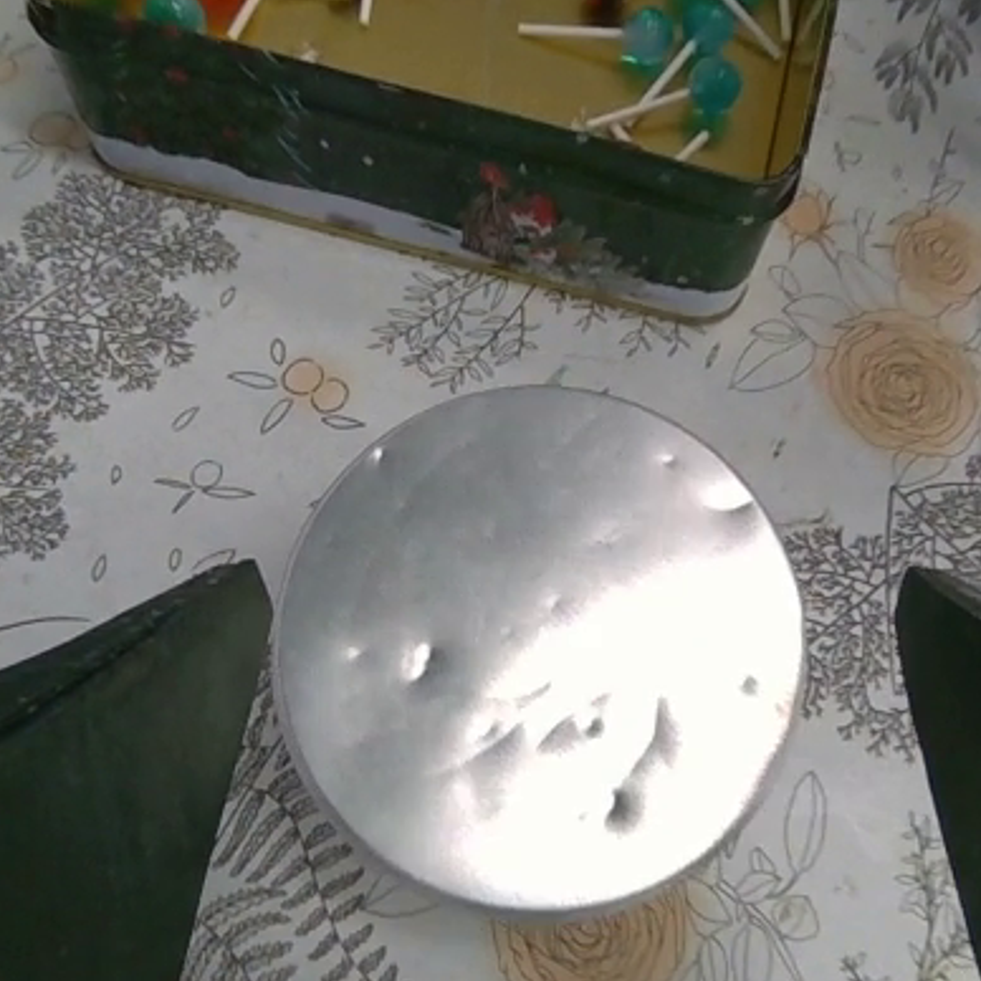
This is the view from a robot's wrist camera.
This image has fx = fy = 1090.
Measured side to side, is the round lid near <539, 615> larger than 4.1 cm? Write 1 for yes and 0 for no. 1
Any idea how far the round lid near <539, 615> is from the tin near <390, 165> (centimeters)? Looks like 12.2 cm.
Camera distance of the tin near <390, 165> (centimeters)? Depth: 24.3 cm.
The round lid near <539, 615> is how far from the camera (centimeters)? About 16.7 cm.
